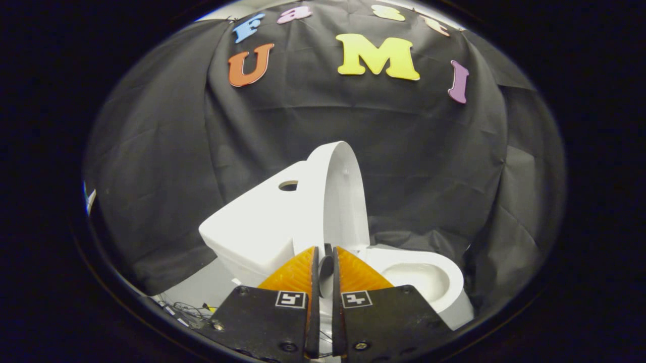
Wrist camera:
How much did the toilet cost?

Can't tell from the photo.

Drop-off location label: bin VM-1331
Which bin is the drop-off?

Bin VM-1331

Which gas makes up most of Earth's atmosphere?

Nitrogen

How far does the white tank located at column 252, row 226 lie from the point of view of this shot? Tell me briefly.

Roughly 172 mm.

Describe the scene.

A gripper with orange and black fingers points toward a white toilet with its lid raised, seen through a round fisheye view. Behind it hangs a dark cloth backdrop with colorful letters attached near the top. Some cables lie on the floor at the lower left.

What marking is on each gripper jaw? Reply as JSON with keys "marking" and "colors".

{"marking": "square fiducial tag", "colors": ["black", "white"]}

